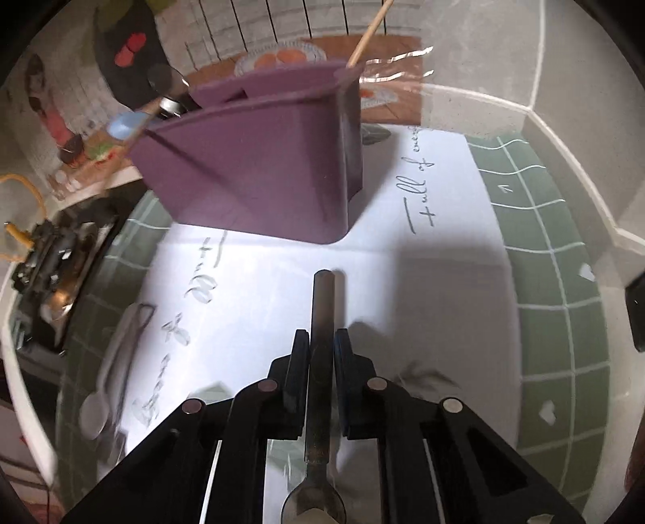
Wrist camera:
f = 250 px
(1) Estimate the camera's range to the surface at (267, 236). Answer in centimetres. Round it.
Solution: Around 18 cm.
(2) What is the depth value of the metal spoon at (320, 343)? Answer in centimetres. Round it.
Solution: 12 cm, roughly.
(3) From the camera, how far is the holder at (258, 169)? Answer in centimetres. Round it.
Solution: Estimated at 13 cm.
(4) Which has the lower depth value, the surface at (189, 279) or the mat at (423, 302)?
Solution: I'd say the mat at (423, 302).
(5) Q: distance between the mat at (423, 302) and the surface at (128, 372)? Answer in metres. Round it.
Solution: 0.22 m
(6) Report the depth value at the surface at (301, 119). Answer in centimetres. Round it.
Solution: I'd estimate 9 cm.
